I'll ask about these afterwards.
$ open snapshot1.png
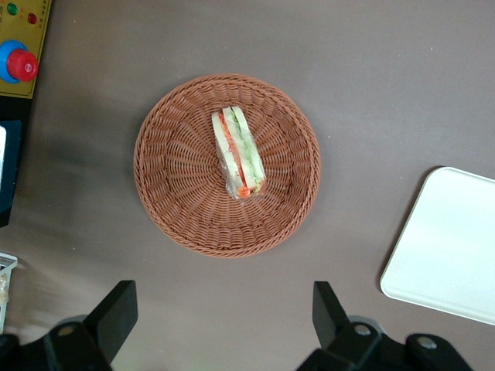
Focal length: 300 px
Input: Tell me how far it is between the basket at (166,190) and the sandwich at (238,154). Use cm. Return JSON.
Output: {"result_cm": 16.7}
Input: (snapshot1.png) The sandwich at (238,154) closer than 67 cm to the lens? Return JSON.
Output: {"result": true}
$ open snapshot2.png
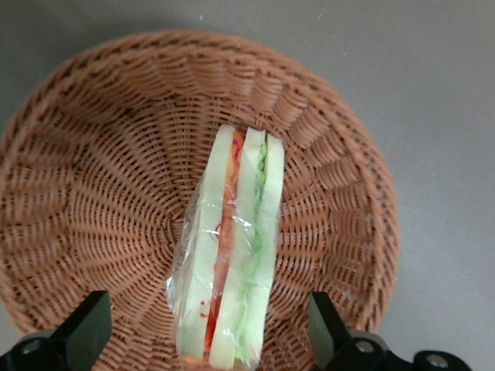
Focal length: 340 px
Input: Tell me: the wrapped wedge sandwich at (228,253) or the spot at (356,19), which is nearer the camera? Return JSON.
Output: {"result": "wrapped wedge sandwich at (228,253)"}
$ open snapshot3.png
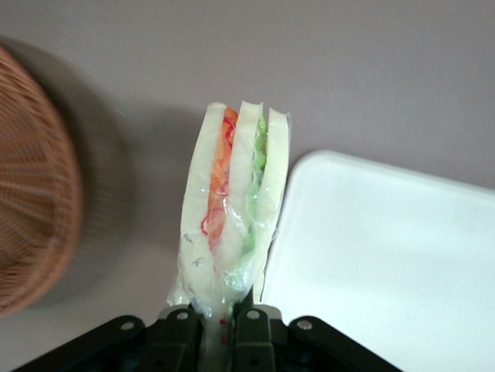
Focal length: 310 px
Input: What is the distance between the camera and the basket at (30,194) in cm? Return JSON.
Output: {"result_cm": 31.7}
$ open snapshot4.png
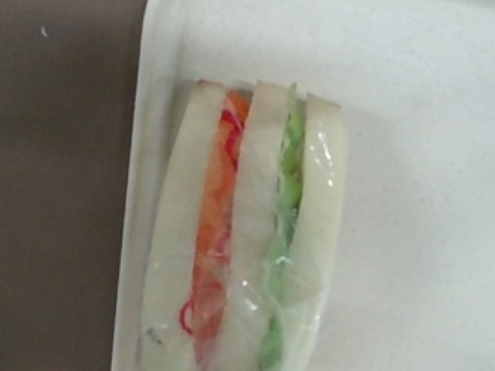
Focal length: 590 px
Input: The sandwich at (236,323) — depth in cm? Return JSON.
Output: {"result_cm": 13.9}
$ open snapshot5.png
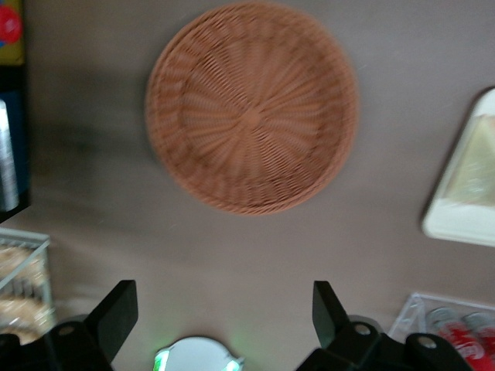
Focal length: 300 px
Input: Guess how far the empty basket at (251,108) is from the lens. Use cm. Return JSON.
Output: {"result_cm": 45.4}
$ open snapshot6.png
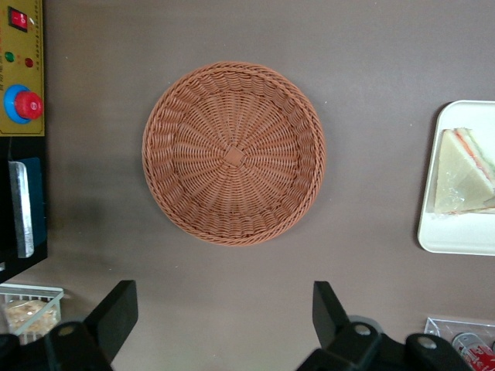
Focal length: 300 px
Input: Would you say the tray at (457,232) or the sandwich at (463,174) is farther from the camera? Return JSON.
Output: {"result": "tray"}
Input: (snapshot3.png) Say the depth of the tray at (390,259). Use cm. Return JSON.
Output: {"result_cm": 34.2}
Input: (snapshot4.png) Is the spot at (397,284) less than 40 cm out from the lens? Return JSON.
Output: {"result": true}
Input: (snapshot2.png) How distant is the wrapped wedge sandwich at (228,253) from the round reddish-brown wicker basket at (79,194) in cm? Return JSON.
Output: {"result_cm": 15.2}
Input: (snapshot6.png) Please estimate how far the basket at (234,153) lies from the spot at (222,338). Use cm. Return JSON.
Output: {"result_cm": 38.4}
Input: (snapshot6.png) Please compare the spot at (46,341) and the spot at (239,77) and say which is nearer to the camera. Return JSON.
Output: {"result": "spot at (46,341)"}
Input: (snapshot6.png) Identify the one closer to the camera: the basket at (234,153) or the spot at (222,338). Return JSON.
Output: {"result": "basket at (234,153)"}
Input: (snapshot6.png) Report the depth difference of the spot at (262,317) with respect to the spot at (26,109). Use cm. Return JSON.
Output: {"result_cm": 14.5}
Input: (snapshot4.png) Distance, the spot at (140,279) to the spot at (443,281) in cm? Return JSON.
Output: {"result_cm": 11.4}
